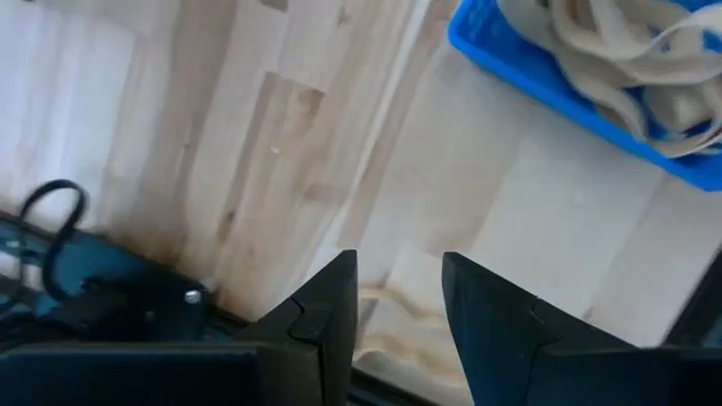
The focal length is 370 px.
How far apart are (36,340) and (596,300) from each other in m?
0.348

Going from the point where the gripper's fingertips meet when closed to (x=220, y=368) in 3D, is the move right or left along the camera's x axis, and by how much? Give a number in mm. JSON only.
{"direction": "left", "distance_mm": 24}

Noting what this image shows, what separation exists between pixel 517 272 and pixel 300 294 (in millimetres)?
213

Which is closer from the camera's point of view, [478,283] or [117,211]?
[478,283]

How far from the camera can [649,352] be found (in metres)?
0.037

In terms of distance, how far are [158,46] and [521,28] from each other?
241 millimetres

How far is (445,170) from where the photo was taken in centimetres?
24.5

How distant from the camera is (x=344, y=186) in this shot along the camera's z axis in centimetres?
25.7

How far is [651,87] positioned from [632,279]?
0.122 metres

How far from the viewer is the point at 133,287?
0.881 ft

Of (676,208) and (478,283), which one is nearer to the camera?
(478,283)

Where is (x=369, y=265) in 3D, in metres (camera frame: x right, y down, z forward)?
(0.004, 0.043, 0.263)

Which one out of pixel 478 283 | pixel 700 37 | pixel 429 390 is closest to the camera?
pixel 478 283

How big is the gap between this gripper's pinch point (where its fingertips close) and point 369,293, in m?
0.162

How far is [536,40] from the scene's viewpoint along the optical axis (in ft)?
0.662

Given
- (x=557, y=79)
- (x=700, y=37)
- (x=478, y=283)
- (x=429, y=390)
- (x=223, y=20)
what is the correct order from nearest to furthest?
1. (x=478, y=283)
2. (x=700, y=37)
3. (x=557, y=79)
4. (x=223, y=20)
5. (x=429, y=390)

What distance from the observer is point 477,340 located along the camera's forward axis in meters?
0.078

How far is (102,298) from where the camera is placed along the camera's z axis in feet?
0.832

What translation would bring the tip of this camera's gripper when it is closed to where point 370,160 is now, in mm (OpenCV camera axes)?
(-5, -50, 141)

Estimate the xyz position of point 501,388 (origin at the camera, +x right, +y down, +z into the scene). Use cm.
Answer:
(2.6, 3.4, 6.8)

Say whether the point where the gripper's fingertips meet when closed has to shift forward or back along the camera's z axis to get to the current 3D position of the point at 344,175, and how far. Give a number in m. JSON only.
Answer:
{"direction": "forward", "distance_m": 0.146}

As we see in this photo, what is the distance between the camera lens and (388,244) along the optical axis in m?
0.259

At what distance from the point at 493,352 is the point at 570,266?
0.207 m

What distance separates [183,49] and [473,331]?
0.889 feet

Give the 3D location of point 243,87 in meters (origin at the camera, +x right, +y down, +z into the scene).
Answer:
(-0.084, -0.083, 0.255)

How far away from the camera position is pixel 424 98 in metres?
0.239
